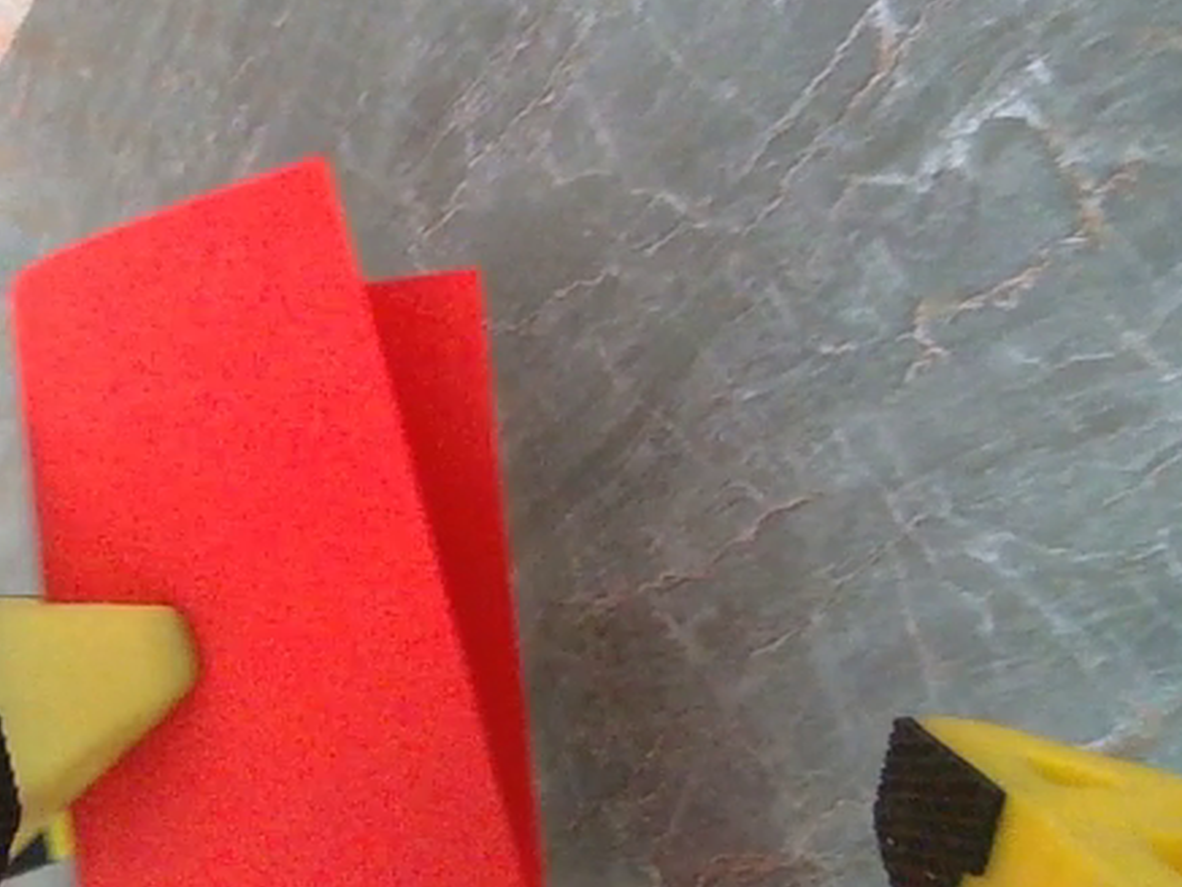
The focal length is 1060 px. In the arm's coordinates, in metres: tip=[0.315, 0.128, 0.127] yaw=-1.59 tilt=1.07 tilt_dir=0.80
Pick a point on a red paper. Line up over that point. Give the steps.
Red paper: at (298, 858)
Going straight down, the gripper lands at: (1033, 685)
Error right in the image ≈ -0.087 m
Error up in the image ≈ -0.030 m
Image right, in the arm's axes = (cos(yaw), sin(yaw)) = (cos(-1.59), sin(-1.59)) = (-0.019, -1.000)
Image up, in the arm's axes = (-sin(yaw), cos(yaw)) = (1.000, -0.019)
Move = error right × image right + error up × image up = -0.087 × (-0.019, -1.000) + (-0.030) × (1.000, -0.019) = (-0.028, 0.088) m
Goal = tip + move = (0.315, 0.128) + (-0.028, 0.088) = (0.287, 0.216) m
Length of the move = √((-0.028)² + 0.088²) = 0.092 m
Lined up to begin with (within 0.02 m)? 0.092 ≥ 0.02, so no
